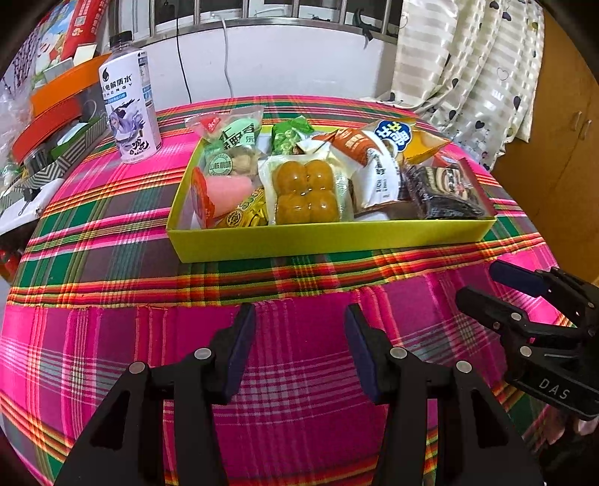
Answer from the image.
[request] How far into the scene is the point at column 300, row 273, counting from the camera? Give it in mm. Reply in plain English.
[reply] Around 151 mm.
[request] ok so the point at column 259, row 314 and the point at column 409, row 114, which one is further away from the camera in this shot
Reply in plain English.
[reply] That's the point at column 409, row 114.
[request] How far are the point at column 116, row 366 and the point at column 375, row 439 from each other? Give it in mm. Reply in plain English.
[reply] It's about 158 mm.
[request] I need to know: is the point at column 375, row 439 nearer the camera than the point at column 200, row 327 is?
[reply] Yes
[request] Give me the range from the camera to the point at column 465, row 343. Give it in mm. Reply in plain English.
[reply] That's 123 mm.
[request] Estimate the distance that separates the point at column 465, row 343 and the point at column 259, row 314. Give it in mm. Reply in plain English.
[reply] I get 145 mm.
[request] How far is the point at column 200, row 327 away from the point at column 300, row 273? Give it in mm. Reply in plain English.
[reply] Straight line: 73 mm.
